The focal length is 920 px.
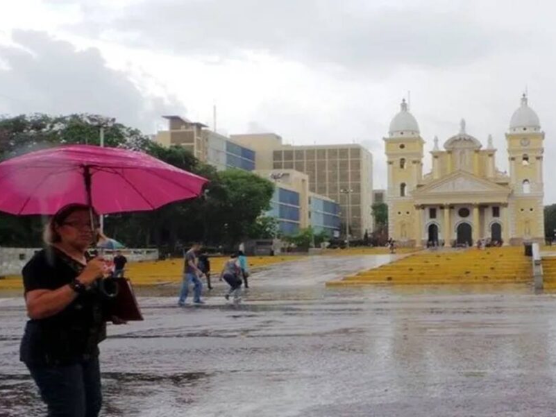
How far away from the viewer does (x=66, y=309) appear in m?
4.84

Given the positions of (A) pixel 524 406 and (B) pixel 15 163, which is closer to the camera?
(B) pixel 15 163

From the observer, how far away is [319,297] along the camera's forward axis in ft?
86.8

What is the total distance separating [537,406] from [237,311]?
1346cm

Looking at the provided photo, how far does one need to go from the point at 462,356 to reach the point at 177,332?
5.82 m

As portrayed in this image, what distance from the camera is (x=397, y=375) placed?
10.0m

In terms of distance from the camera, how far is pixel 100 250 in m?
5.33

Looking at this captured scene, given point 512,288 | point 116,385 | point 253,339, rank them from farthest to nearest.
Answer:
point 512,288 → point 253,339 → point 116,385

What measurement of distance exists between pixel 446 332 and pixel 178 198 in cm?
915

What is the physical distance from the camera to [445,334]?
550 inches

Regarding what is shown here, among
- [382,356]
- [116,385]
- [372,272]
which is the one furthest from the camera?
[372,272]

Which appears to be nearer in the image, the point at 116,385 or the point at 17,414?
the point at 17,414

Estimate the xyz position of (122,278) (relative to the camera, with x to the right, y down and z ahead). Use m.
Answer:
(-0.85, 0.39, 5.06)

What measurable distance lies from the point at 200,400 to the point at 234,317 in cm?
1035

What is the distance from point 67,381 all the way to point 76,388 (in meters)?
0.07

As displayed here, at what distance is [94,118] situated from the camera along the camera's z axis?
63.2 metres

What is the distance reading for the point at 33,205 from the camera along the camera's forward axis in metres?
5.98

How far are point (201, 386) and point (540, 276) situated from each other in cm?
2203

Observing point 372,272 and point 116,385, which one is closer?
point 116,385

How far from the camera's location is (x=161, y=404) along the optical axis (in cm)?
861

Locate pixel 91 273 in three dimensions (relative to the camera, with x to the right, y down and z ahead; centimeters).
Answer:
(-96, 34, 474)

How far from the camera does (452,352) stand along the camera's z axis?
11777 mm

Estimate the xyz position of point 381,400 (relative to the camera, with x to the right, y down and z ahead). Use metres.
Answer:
(0.96, 1.77, 8.55)
